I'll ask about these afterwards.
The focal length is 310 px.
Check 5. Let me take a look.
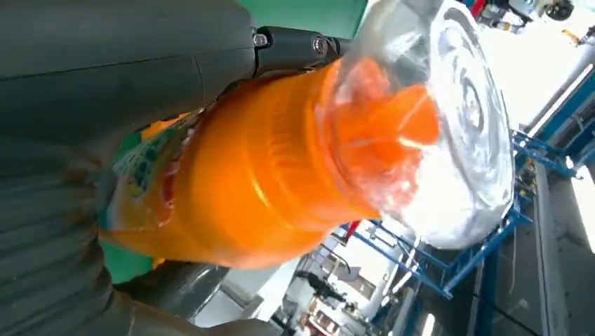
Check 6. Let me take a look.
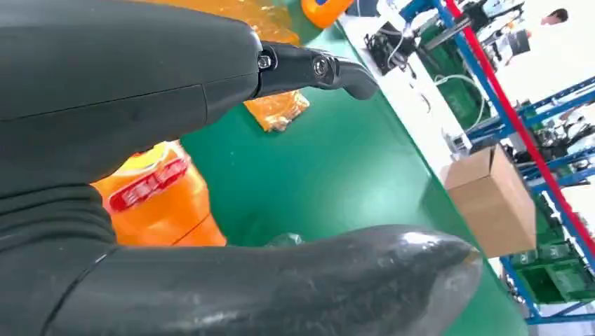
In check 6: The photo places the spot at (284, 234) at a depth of 14 inches.
